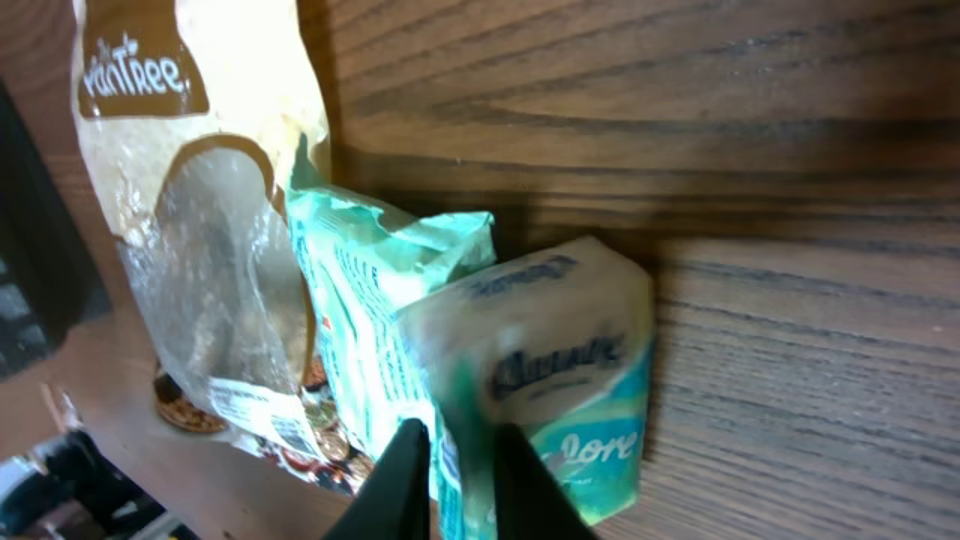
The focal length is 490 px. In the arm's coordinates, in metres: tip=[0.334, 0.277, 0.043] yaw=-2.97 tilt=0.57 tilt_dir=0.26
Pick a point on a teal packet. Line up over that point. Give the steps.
Teal packet: pixel (528, 339)
Where the gripper would land: (474, 446)
Gap right in the picture: about 0.004 m
Gap up in the picture: about 0.020 m
Picture right, in the arm's axes = (cos(yaw), sin(yaw)) = (cos(-2.97), sin(-2.97)) = (-0.985, -0.171)
Picture up, in the arm's axes = (-sin(yaw), cos(yaw)) = (0.171, -0.985)
Move = gap right * picture right + gap up * picture up = 0.004 * (-0.985, -0.171) + 0.020 * (0.171, -0.985) = (-0.001, -0.020) m
Goal = tip + move = (0.334, 0.277) + (-0.001, -0.020) = (0.333, 0.257) m
Length of the move = sqrt((-0.001)^2 + (-0.020)^2) = 0.02002 m
Lined up before the move (within 0.02 m)? 0.02002 >= 0.02, so no
